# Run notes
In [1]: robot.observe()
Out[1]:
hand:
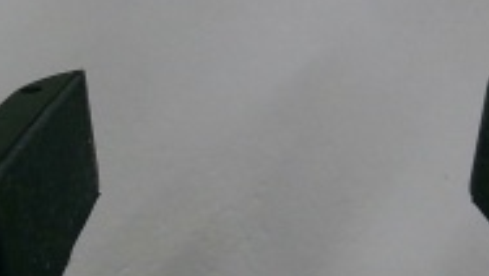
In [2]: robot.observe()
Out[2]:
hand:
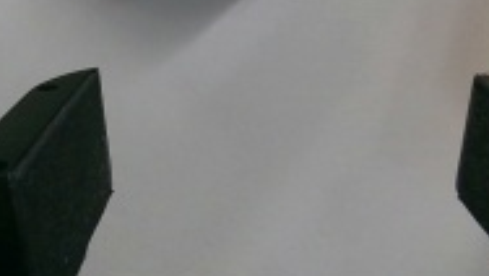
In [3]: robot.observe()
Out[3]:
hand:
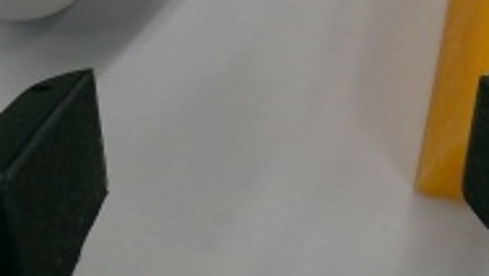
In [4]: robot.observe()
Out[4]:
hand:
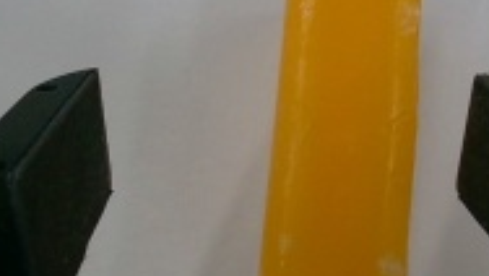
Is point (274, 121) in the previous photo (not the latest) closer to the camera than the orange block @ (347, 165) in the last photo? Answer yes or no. no
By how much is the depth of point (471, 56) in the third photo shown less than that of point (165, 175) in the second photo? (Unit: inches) 1.8 in
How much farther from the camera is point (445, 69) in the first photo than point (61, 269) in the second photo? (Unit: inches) 3.7 in
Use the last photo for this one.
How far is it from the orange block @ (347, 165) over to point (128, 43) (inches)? 4.1 in
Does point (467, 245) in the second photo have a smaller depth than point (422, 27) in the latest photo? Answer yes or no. no
